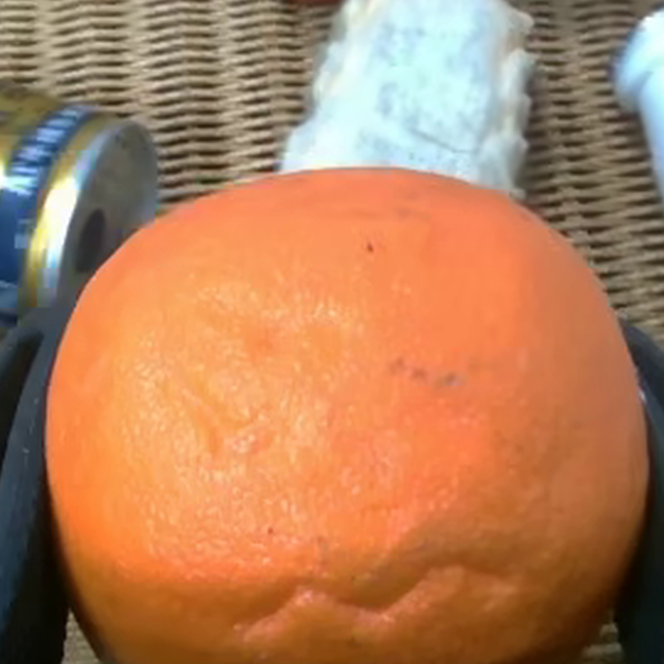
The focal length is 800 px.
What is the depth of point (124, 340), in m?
0.081
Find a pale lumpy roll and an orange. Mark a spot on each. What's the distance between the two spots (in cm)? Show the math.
Pale lumpy roll: pixel (424, 72), depth ≈ 21.2 cm
Orange: pixel (347, 416), depth ≈ 7.1 cm
Offset across the image ≈ 8.9 cm
Depth offset = 21.2 - 7.1 = 14.1 cm
Total distance = sqrt(offset across the image^2 + depth offset^2) = sqrt(8.9^2 + 14.1^2) = 16.7 cm
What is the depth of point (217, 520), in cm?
7.1
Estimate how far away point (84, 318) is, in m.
0.089
